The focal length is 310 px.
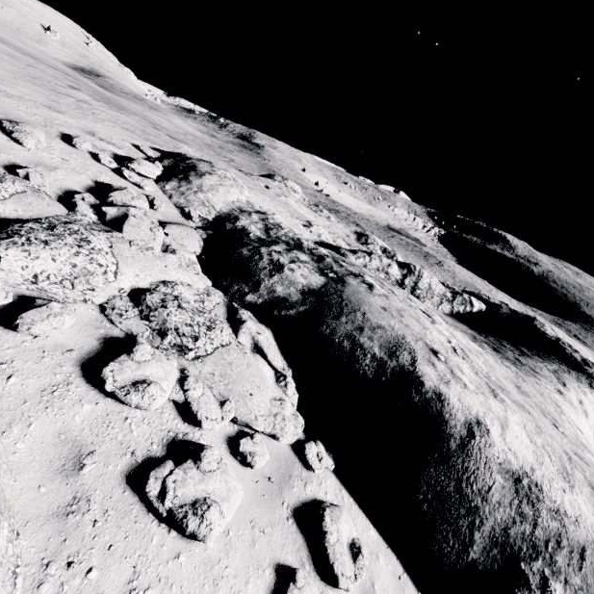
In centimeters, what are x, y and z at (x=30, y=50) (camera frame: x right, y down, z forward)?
(-1516, -1403, 1742)

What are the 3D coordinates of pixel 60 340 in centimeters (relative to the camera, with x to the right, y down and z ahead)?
(-301, 55, 392)

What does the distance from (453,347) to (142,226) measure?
8495 mm

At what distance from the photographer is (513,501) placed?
5.62 metres

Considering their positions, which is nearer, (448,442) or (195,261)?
(448,442)

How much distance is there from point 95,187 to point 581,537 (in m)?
12.1

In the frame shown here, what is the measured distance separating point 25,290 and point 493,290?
61338 millimetres

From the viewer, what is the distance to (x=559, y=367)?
1678cm

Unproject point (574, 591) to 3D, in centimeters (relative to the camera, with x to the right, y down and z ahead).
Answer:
(475, 504, 531)

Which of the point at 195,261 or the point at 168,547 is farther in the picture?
the point at 195,261

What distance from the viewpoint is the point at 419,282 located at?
19.9 metres

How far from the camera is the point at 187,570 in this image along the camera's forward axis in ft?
10.3

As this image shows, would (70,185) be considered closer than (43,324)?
No

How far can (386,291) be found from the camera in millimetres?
9807

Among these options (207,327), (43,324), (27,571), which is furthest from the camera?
(207,327)

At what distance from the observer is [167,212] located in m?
8.66

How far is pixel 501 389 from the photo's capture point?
8.48 meters

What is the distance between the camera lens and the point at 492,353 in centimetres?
1464

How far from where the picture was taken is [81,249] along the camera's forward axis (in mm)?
4698

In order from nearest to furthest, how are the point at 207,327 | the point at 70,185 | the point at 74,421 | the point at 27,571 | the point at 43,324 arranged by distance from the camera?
the point at 27,571
the point at 74,421
the point at 43,324
the point at 207,327
the point at 70,185

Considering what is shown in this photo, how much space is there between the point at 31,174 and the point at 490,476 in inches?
396

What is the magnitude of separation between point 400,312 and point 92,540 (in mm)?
7653

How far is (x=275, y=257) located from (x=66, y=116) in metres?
7.57
